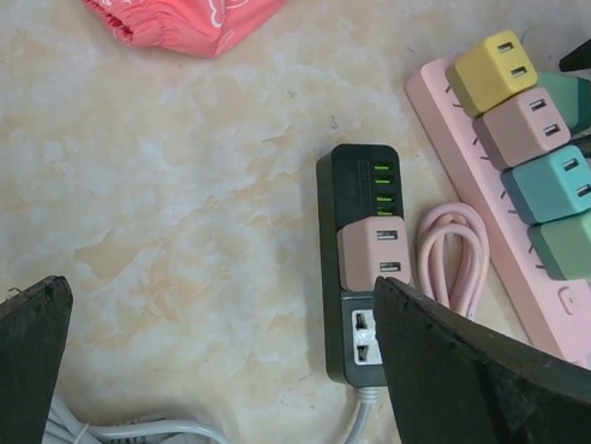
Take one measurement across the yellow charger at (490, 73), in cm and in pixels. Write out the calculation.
Physical size ≈ 4.1 cm
Opposite edges: (475, 46), (506, 100)
Apparent size = √((506 − 475)² + (100 − 46)²) = 62 px
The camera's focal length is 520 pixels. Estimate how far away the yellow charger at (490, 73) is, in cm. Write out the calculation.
Depth = focal length × physical size / apparent size = 520 × 4.1 / 62 = 34.4 cm
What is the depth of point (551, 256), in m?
0.34
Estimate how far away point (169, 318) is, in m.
0.34
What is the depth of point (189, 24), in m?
0.34
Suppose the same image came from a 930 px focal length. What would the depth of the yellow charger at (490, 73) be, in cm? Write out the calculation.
Depth = focal length × physical size / apparent size = 930 × 4.1 / 62 = 61.5 cm
